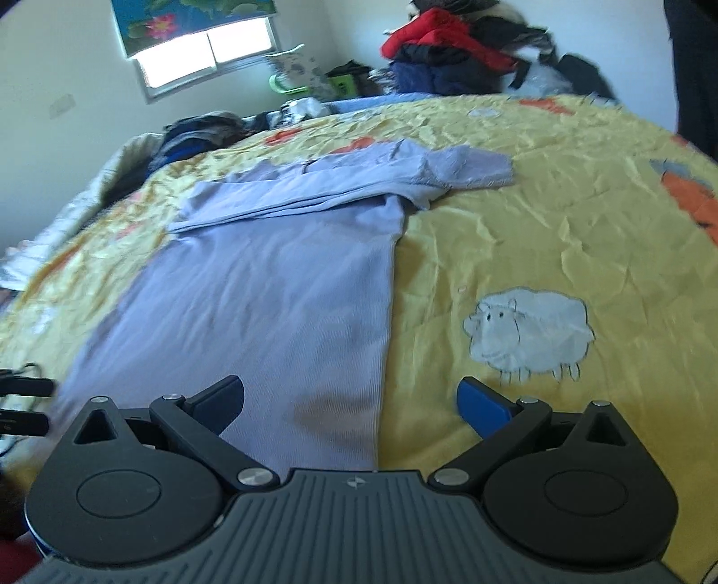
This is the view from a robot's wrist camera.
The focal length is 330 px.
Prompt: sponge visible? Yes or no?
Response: No.

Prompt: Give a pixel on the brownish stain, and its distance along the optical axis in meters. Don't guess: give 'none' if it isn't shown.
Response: <332, 411>, 0.151 m

